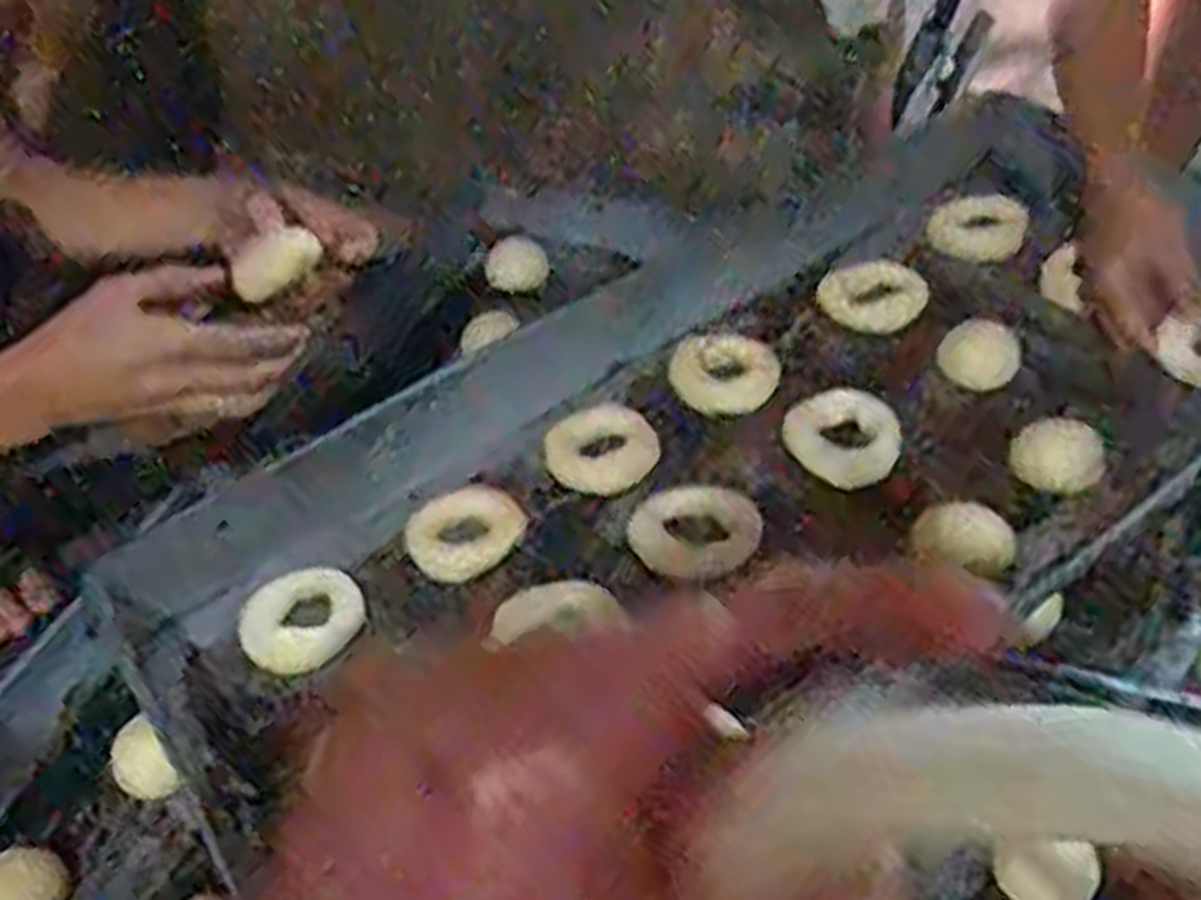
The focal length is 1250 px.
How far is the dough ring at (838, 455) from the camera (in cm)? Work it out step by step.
Edges: (781, 439), (902, 439)
Real span ≈ 8.4 cm
Span in the image = 902 − 781 = 121 px
Depth = focal length × real span ÷ span in the image = 1250 × 8.4 ÷ 121 = 86.8 cm
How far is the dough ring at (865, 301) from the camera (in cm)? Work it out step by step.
Edges: (815, 296), (930, 296)
Real span ≈ 8.7 cm
Span in the image = 930 − 815 = 115 px
Depth = focal length × real span ÷ span in the image = 1250 × 8.7 ÷ 115 = 94.6 cm
